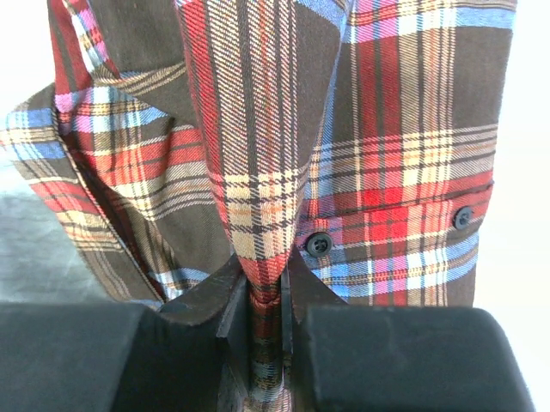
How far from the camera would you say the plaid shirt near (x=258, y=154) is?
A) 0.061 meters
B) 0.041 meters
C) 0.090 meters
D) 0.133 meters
C) 0.090 meters
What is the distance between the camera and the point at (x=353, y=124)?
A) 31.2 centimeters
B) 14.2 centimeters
B) 14.2 centimeters
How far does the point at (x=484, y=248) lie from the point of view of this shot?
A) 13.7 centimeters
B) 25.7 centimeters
B) 25.7 centimeters
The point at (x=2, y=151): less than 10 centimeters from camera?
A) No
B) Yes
A) No
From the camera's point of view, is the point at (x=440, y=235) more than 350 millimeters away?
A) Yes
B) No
B) No
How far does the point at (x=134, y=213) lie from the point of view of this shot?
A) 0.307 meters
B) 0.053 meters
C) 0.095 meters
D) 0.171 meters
D) 0.171 meters
